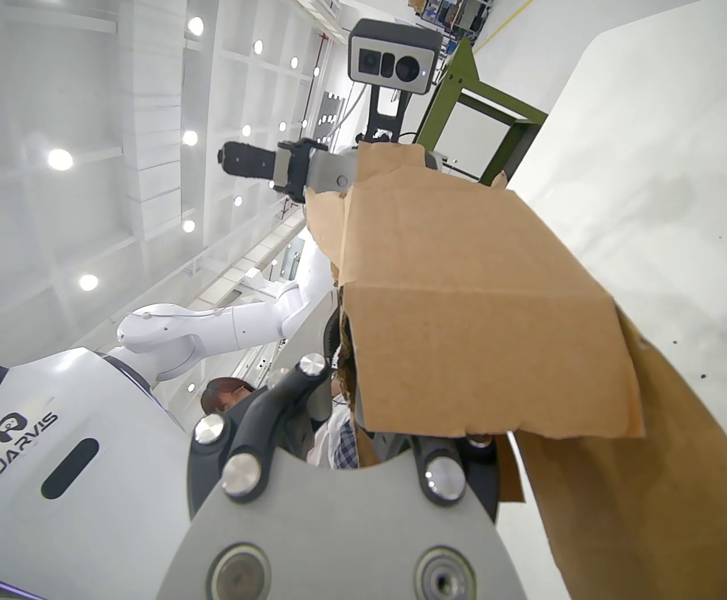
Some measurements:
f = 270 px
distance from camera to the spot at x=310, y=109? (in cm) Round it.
625
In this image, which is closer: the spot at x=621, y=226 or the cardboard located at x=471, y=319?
cardboard located at x=471, y=319
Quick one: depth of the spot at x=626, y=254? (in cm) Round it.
22
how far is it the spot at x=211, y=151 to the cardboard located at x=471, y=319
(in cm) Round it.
541
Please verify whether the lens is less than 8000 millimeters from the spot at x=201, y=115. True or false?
true
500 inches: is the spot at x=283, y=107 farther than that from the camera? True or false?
false
